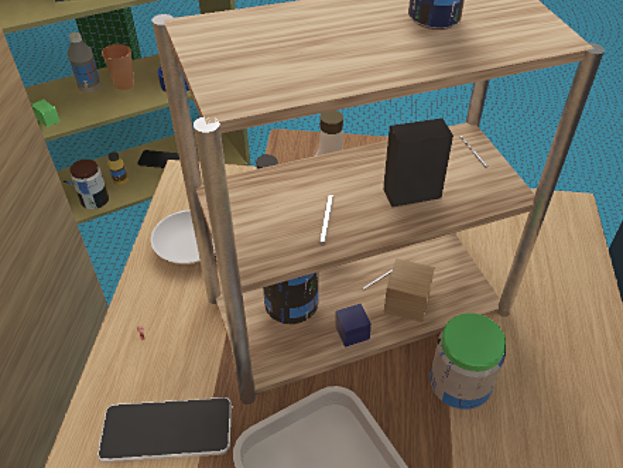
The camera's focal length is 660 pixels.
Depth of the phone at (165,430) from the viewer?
80.3 cm
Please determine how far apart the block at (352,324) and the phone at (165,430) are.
25.8 cm
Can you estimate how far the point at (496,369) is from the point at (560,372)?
14.9 cm
